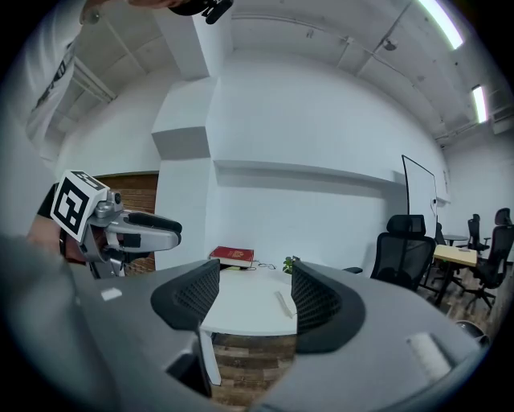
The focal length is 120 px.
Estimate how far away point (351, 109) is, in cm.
79.6
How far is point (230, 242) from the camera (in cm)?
87.7
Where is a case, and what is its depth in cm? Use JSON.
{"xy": [283, 304], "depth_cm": 40.3}
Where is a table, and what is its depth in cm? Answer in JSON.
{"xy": [245, 309], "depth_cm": 38.0}
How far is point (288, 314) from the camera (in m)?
0.354
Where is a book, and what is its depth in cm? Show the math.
Pixel: (233, 257)
Edge pixels: (210, 254), (253, 259)
Apparent size = √((253 − 210)² + (259 − 254)²) = 43 px
Physical size ≈ 27.3 cm
Depth = focal length × physical size / apparent size = 120 × 27.3 / 43 = 76.2 cm
